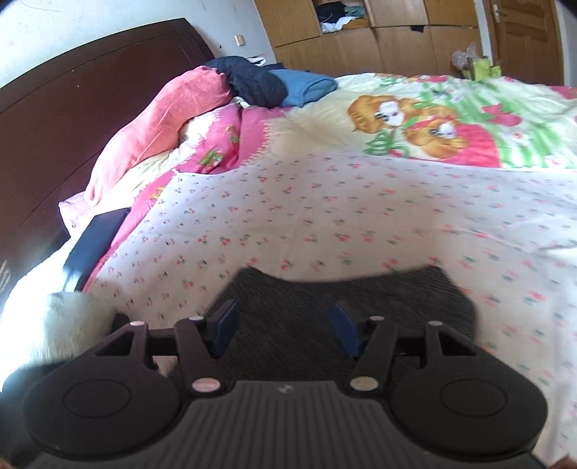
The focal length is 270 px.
distance camera point x=488, y=344
Use a full sentence.
Answer:
Point x=488, y=344 lies at roughly 5.9 in from the camera.
distance camera point x=67, y=337
Use a full sentence.
Answer:
Point x=67, y=337 lies at roughly 8.7 in from the camera.
distance camera point x=253, y=238
Use a full sentence.
Answer:
Point x=253, y=238 lies at roughly 13.2 in from the camera.
distance camera point x=380, y=240
Use a full sentence.
Answer:
Point x=380, y=240 lies at roughly 10.4 in from the camera.
distance camera point x=326, y=151
Use a full sentence.
Answer:
Point x=326, y=151 lies at roughly 17.2 in from the camera.
distance camera point x=207, y=132
Use a full sentence.
Answer:
Point x=207, y=132 lies at roughly 26.7 in from the camera.
